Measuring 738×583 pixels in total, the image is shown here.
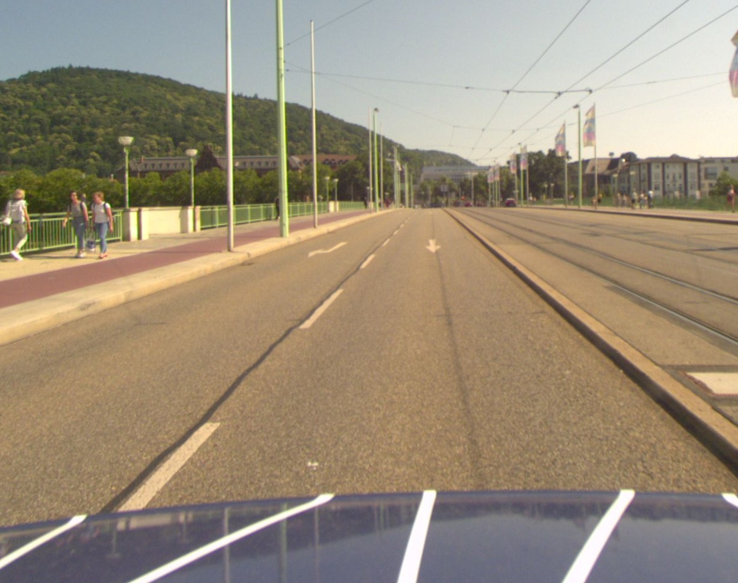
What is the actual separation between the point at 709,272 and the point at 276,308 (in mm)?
8053

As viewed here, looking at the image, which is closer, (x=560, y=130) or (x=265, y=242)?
(x=265, y=242)

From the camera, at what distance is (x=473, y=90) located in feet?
68.0

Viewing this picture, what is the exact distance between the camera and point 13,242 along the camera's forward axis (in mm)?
14565

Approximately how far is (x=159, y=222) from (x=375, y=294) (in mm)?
16414

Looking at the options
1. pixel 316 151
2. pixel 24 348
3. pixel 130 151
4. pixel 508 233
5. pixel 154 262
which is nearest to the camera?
pixel 24 348

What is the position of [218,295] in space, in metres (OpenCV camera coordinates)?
(-2.67, 0.03, 11.14)

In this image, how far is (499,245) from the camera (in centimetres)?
1733

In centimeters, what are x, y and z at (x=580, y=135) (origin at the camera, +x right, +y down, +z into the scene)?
(2191, -1586, 5656)

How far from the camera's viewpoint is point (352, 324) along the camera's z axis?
8.06 meters

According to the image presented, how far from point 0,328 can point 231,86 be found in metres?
9.92

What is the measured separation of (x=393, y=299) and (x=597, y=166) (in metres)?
47.8

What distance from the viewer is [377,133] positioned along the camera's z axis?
58879 mm

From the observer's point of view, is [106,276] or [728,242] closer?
[106,276]

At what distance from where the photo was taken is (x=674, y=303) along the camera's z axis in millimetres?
7936

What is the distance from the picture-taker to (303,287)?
11.6 m

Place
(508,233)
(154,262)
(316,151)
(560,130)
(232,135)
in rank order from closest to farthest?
1. (154,262)
2. (232,135)
3. (508,233)
4. (316,151)
5. (560,130)

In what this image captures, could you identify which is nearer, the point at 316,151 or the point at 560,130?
the point at 316,151

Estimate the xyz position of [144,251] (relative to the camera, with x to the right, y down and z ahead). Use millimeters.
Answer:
(-6403, -1238, 17778)

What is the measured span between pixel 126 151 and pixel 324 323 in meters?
14.8

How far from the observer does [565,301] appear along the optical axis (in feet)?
27.5

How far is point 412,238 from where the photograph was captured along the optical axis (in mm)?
22480

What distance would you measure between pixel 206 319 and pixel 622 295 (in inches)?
245
